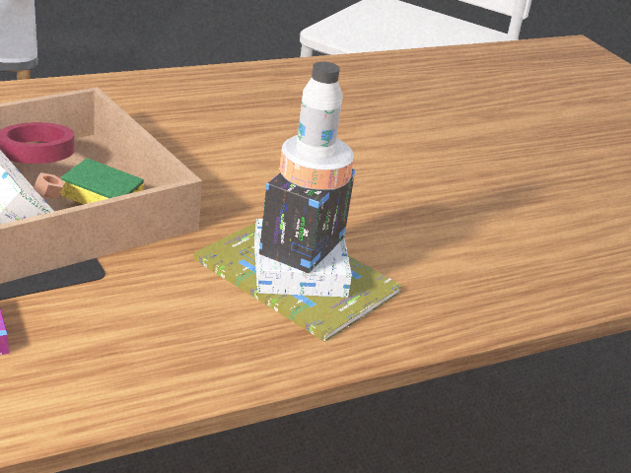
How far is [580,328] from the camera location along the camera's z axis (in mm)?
1251

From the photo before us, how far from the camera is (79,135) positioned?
4.897 feet

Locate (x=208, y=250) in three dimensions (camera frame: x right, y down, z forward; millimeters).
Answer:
(-135, 18, 1275)

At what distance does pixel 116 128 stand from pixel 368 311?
0.475 meters

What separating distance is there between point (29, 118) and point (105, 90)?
0.796 feet

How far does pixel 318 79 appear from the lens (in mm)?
1113

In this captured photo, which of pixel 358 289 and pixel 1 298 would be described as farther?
pixel 358 289

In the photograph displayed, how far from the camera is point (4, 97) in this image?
1.587 meters

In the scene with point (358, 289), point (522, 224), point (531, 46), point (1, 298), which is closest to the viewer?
point (1, 298)

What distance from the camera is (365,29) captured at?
2.495 meters

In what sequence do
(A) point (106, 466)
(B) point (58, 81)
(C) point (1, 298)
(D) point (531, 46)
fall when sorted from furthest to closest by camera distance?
(D) point (531, 46) → (A) point (106, 466) → (B) point (58, 81) → (C) point (1, 298)

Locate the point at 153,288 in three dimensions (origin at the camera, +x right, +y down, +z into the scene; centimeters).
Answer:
(-19.5, 6.2, 121.2)

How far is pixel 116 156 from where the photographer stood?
145.9cm

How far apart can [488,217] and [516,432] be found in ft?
2.328

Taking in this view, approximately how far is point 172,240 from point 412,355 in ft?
1.160

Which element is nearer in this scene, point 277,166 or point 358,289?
point 358,289

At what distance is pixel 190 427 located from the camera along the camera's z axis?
3.397 feet

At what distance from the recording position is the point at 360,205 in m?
1.436

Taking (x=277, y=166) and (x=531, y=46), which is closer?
(x=277, y=166)

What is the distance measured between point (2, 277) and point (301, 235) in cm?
35.2

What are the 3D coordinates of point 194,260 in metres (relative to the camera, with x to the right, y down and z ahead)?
(-0.152, 0.030, 1.272)

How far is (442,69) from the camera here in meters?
1.897

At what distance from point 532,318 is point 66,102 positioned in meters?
0.722
